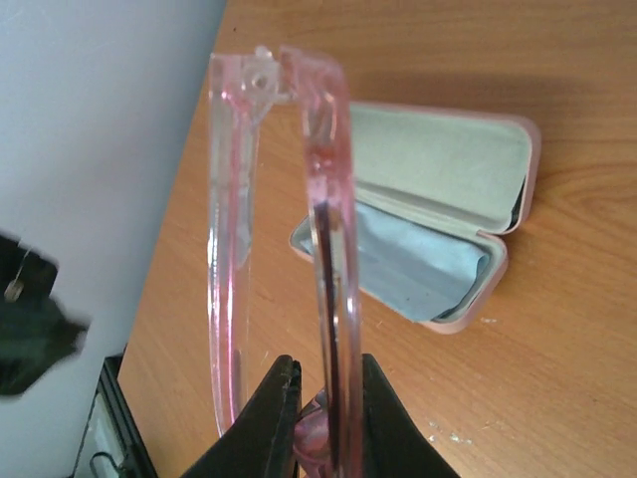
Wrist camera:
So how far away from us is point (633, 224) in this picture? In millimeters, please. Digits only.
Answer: 200
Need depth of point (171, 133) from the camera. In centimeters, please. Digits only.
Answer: 65.6
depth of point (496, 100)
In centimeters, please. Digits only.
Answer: 26.2
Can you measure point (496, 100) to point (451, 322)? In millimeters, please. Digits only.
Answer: 154
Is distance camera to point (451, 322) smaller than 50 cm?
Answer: yes
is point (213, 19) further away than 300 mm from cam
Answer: yes
